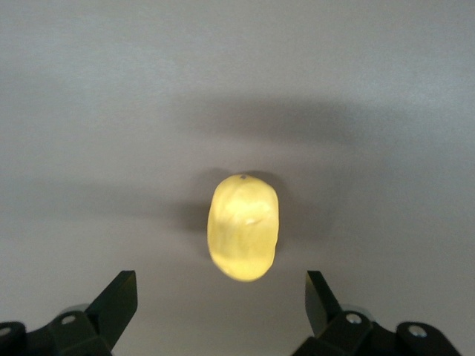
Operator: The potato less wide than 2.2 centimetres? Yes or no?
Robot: no
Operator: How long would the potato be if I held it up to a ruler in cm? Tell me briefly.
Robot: Around 8.4 centimetres, longest side.
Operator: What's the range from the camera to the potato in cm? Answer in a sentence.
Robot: The potato sits about 20.8 centimetres away.
